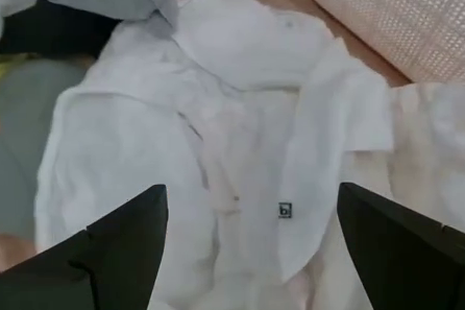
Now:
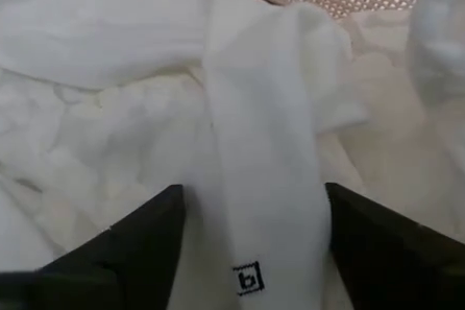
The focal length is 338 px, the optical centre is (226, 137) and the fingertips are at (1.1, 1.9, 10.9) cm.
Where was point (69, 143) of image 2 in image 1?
[219, 119]
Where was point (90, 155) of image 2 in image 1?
[228, 129]
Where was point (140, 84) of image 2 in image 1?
[268, 92]
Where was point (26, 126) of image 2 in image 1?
[201, 99]
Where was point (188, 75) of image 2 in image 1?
[296, 95]
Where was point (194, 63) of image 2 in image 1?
[300, 88]
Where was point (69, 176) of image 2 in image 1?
[214, 138]
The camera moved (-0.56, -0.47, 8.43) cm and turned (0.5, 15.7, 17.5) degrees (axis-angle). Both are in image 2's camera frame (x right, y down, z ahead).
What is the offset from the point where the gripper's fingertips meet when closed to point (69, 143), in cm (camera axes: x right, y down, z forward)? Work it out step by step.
Match in image 1: (219, 119)
Lens distortion: small
Corrected for the turn = (219, 119) rotated by (-0.5, -15.7, -17.5) degrees = (120, 139)
Shift in x = 120 - 69 = 51 px
Pixels from centre = 120 - 226 = -106 px
Depth = (focal length · move right - pixels from centre · move ahead) / shift = (338 · (-0.56) - (-106) · 8.43) / 51 = (-189.28 - (-893.58)) / 51 = 704.3 / 51 = 13.8 cm
Right of the camera = (x - centre x) · depth / focal length = (69 - 226) · 13.8 / 338 = -6.4 cm
Down from the camera = (y - centre y) · depth / focal length = (143 - 137) · 13.8 / 338 = 0.2 cm
Offset = (right, down, depth) - fingertips = (-6.4, 0.2, 13.8) - (1.1, 1.9, 10.9) = (-7.5, -1.7, 2.9) cm
Is that point where the fingertips would close? no
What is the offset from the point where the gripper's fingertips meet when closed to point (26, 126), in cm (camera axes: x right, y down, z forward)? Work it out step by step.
Match in image 1: (201, 99)
Lens distortion: small
Corrected for the turn = (201, 99) rotated by (-0.5, -15.7, -17.5) degrees = (94, 124)
Shift in x = 94 - 26 = 68 px
Pixels from centre = 94 - 226 = -132 px
Depth = (focal length · move right - pixels from centre · move ahead) / shift = (338 · (-0.56) - (-132) · 8.43) / 68 = (-189.28 - (-1112.76)) / 68 = 923.48 / 68 = 13.6 cm
Right of the camera = (x - centre x) · depth / focal length = (26 - 226) · 13.6 / 338 = -8.0 cm
Down from the camera = (y - centre y) · depth / focal length = (126 - 137) · 13.6 / 338 = -0.4 cm
Offset = (right, down, depth) - fingertips = (-8.0, -0.4, 13.6) - (1.1, 1.9, 10.9) = (-9.1, -2.3, 2.7) cm
Is that point where the fingertips would close? no
